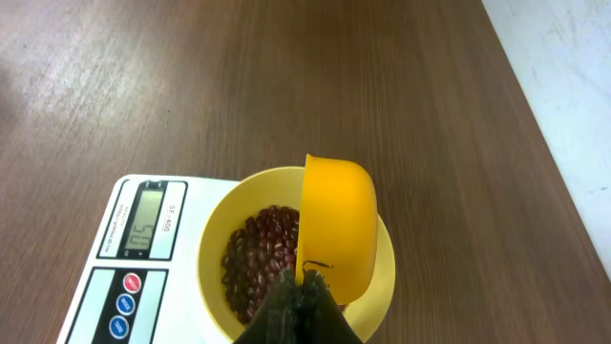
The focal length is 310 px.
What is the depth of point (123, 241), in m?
0.236
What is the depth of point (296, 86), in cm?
37.8
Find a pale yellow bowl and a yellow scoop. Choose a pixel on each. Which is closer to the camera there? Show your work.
Pale yellow bowl: pixel (270, 187), depth ≈ 22.3 cm
Yellow scoop: pixel (338, 221), depth ≈ 11.7 cm
Comparison: 11.7 < 22.3
Closer to the camera: yellow scoop
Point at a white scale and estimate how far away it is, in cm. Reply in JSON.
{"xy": [136, 305], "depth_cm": 21.4}
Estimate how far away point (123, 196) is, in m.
0.255
